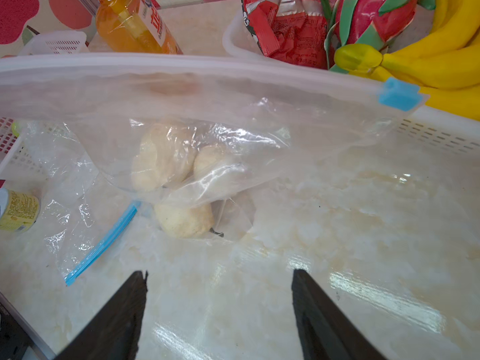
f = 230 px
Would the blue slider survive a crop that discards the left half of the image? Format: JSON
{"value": "yes"}
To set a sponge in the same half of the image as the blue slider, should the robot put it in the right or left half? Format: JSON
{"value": "right"}
